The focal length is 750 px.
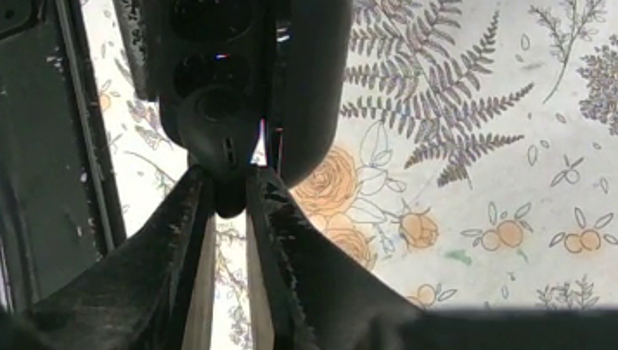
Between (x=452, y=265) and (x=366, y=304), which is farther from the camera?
(x=452, y=265)

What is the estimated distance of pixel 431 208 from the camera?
39.5 cm

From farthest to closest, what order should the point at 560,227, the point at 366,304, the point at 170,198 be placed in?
the point at 560,227, the point at 170,198, the point at 366,304

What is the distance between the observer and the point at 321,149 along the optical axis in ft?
0.519

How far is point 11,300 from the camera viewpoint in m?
0.423

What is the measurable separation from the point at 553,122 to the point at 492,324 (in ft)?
1.234

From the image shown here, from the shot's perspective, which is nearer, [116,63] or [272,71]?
[272,71]

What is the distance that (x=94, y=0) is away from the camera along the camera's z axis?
449 mm

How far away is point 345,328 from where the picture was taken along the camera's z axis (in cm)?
7.3

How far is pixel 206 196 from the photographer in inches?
5.21

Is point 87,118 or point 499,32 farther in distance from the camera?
point 87,118

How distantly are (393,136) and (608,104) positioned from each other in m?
0.107

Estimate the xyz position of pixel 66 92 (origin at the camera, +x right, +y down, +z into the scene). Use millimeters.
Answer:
(-147, -50, 441)

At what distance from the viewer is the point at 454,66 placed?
40.5cm

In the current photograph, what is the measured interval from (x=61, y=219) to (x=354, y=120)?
0.582 feet

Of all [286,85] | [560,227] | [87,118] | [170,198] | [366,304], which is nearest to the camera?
[366,304]

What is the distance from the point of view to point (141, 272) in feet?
0.296

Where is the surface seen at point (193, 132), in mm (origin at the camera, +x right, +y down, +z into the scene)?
(-22, -8, 140)

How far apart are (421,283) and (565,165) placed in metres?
0.092

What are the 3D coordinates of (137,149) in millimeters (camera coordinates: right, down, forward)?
(-100, -15, 428)

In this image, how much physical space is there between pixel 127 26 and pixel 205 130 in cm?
3.8

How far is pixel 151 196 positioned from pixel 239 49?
285 millimetres

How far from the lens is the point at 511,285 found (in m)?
0.383
